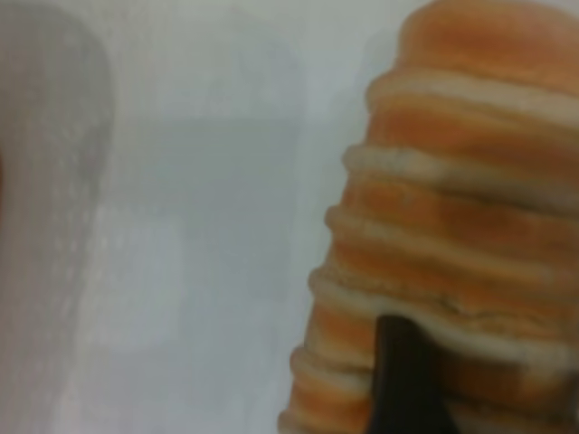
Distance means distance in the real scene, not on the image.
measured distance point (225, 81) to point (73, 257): 7.3 centimeters.
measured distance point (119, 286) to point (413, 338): 9.6 centimeters.
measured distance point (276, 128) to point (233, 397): 7.9 centimeters.
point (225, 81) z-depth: 16.1 centimeters.
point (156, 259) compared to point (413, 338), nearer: Point (413, 338).
